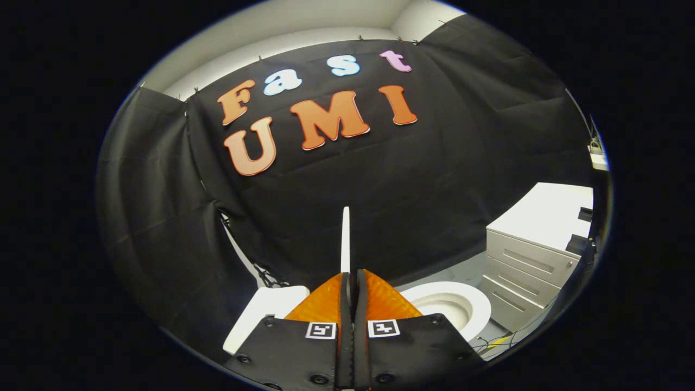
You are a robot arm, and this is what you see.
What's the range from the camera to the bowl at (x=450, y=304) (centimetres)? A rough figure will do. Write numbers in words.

forty-seven centimetres

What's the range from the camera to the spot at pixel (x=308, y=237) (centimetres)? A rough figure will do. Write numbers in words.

one hundred nine centimetres

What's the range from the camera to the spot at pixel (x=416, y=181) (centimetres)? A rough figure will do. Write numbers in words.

one hundred one centimetres

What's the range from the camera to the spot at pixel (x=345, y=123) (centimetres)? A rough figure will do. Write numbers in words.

ninety centimetres

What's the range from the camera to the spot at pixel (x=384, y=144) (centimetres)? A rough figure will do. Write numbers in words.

ninety-five centimetres

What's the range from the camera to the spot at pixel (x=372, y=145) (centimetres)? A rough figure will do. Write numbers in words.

ninety-four centimetres

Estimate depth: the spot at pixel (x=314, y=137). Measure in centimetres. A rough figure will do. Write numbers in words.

ninety centimetres

